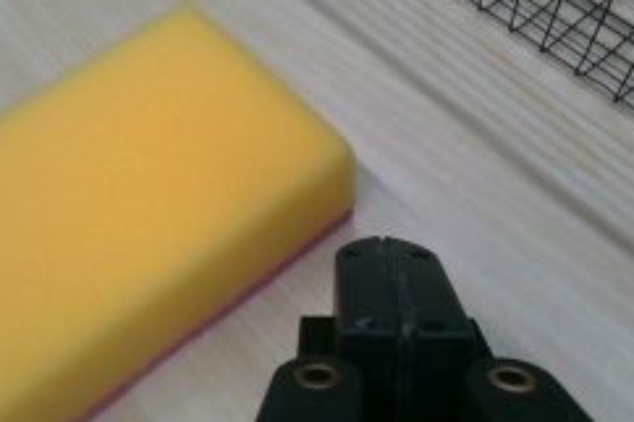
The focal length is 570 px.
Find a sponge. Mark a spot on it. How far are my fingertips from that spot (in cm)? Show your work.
Where the fingertips would meet: pixel (368, 274), depth ≈ 11.2 cm
Sponge: pixel (45, 255), depth ≈ 12.3 cm
Ahead = object depth - fingertip depth = 12.3 - 11.2 = 1.1 cm
Right of the fingertips ≈ -6.9 cm
Down from the fingertips ≈ -0.3 cm
Straight-line distance = √(ahead² + right² + down²) = √(1.1² + (-6.9)² + (-0.3)²) = 7.0 cm
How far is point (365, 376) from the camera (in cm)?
7.7
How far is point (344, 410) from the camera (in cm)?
6.3
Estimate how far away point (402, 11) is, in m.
0.189
